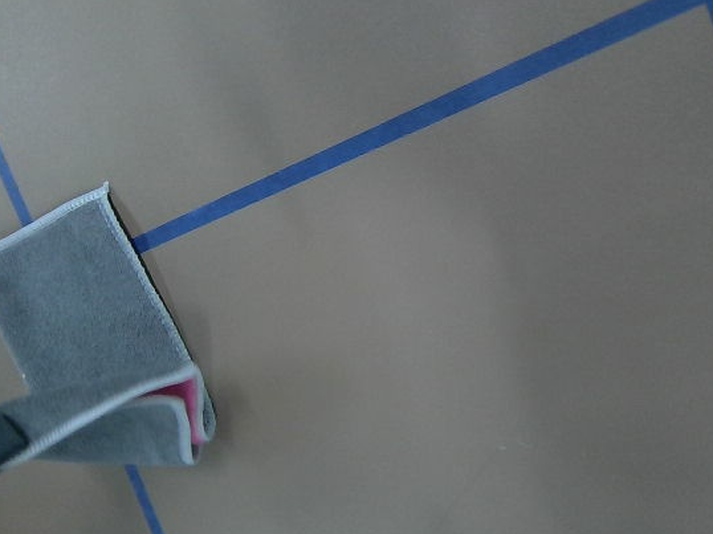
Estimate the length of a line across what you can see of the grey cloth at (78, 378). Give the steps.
True span ~ 16.2 cm
Edges: (8, 237), (120, 462)
Span in pixels = sqrt((120 - 8)**2 + (462 - 237)**2) = 251 px
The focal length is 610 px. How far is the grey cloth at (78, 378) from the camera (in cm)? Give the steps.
Distance = focal length * true span / span in pixels = 610 * 16.2 / 251 = 39.4 cm
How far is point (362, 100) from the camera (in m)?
0.298
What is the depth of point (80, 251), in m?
0.374
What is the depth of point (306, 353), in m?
0.333
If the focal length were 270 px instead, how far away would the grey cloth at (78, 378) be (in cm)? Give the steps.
Distance = focal length * true span / span in pixels = 270 * 16.2 / 251 = 17.4 cm
